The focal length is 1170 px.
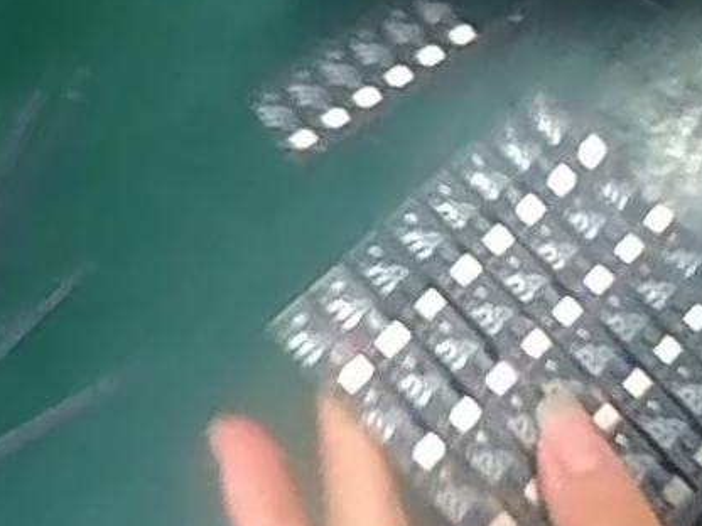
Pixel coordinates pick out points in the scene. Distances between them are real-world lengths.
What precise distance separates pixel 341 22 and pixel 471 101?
0.162 ft

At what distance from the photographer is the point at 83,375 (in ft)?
1.262

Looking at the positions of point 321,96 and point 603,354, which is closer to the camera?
point 603,354

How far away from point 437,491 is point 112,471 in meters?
0.134

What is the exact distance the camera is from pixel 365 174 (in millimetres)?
377

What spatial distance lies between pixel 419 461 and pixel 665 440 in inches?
2.42

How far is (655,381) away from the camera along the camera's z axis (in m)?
0.291

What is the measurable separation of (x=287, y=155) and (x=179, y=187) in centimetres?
3.5

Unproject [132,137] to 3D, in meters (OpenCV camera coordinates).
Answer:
(-0.068, -0.041, 0.388)

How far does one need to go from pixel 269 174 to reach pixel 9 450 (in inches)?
4.46

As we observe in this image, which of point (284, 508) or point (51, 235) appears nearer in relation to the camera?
point (284, 508)

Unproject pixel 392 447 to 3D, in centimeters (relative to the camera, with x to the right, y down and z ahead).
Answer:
(1.0, 4.3, 28.3)

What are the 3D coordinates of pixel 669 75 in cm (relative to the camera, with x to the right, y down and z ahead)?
(10.0, -5.9, 35.8)

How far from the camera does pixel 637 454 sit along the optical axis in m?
0.286

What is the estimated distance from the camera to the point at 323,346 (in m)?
0.287

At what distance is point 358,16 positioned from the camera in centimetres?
37.8

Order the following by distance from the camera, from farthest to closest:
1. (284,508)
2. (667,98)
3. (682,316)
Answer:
(667,98), (682,316), (284,508)

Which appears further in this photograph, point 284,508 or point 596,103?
point 596,103

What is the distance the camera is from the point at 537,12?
1.210 feet

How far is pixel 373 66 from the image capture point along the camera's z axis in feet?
1.233

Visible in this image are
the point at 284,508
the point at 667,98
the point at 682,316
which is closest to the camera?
the point at 284,508

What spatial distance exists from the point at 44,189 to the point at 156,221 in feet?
0.119

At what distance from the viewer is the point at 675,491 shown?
28.5cm
